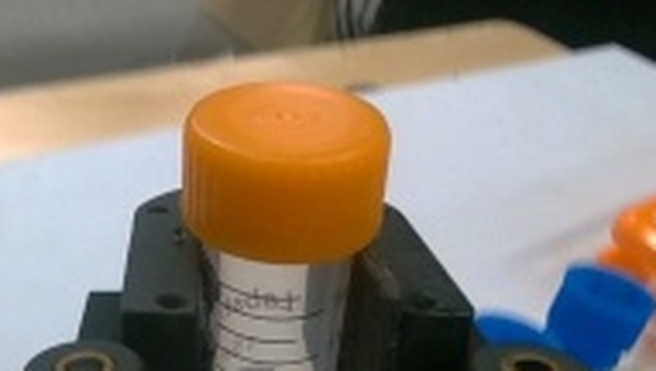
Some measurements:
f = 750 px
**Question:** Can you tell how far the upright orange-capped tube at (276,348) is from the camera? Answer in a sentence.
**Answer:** Along the camera's viewing axis, the upright orange-capped tube at (276,348) is 9.1 cm out.

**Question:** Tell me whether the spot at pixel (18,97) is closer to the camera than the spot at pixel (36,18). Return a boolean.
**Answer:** True

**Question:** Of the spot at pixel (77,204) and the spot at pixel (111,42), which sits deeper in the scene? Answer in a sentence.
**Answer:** Of the two, the spot at pixel (77,204) and the spot at pixel (111,42), the farther is the spot at pixel (111,42).

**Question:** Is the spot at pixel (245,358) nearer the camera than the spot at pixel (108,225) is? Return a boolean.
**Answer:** True

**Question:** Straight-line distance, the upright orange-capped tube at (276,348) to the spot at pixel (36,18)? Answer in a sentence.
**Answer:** The direct distance between the upright orange-capped tube at (276,348) and the spot at pixel (36,18) works out to 214.1 cm.

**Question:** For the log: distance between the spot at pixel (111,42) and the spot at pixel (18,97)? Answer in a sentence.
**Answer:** The Euclidean distance from the spot at pixel (111,42) to the spot at pixel (18,97) measures 167.9 cm.

